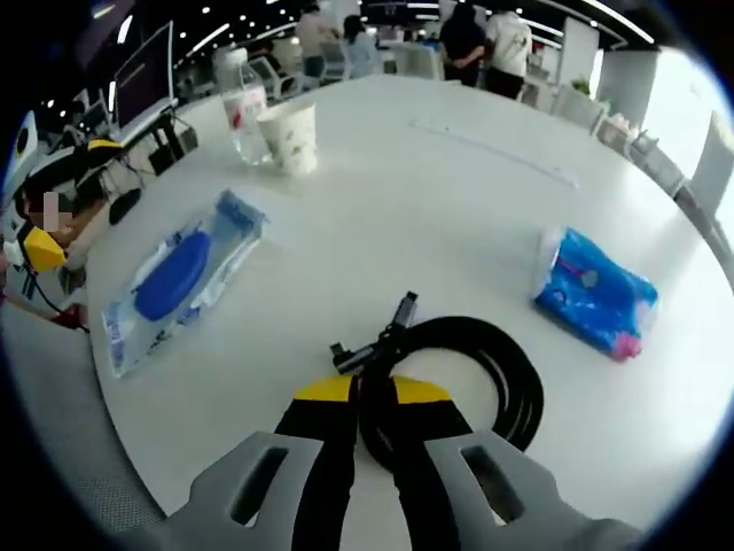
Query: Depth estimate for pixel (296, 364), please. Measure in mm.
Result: 138mm
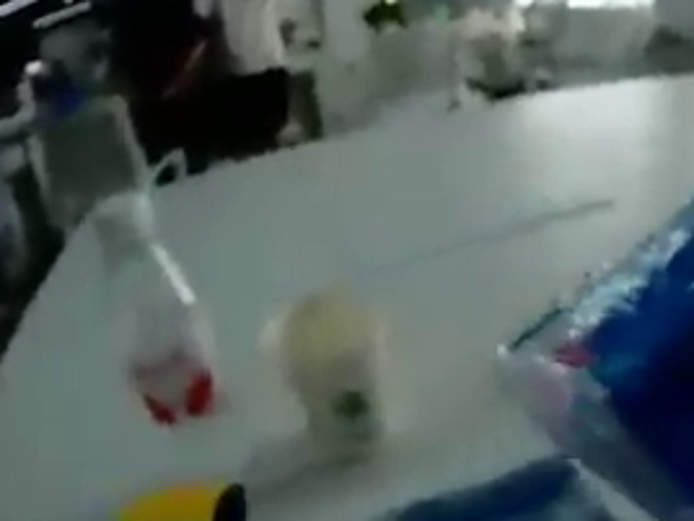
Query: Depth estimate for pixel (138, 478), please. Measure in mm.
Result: 336mm
